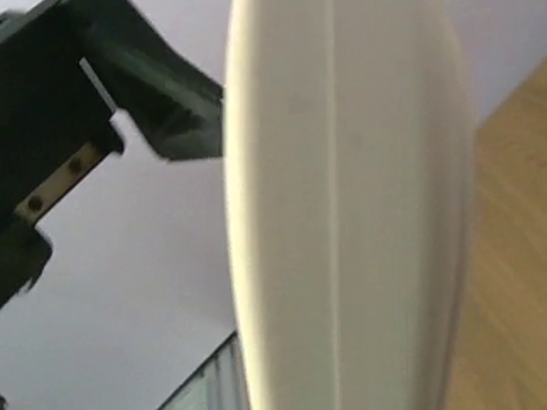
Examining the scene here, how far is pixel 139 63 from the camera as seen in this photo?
203 millimetres

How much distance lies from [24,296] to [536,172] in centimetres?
61.7

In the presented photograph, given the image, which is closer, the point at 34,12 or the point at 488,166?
the point at 34,12

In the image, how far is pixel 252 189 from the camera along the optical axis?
0.049 m

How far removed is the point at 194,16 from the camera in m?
0.731

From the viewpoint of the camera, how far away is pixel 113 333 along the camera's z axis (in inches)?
34.66

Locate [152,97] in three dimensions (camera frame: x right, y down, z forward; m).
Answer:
(-0.039, -0.036, 0.224)

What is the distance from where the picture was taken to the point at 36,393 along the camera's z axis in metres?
0.899

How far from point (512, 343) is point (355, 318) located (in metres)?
0.502

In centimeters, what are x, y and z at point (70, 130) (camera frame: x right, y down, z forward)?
(-7.1, -2.6, 24.1)

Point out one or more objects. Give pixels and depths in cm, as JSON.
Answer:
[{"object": "case", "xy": [341, 213], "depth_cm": 4.7}]

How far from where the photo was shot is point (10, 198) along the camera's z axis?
230 millimetres

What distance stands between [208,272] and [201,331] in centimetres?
9.0

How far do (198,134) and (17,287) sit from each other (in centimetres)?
8.0

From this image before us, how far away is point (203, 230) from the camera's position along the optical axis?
833 millimetres

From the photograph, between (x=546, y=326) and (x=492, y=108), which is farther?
(x=492, y=108)

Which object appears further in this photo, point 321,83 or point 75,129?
point 75,129

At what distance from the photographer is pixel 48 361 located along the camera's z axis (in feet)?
2.913
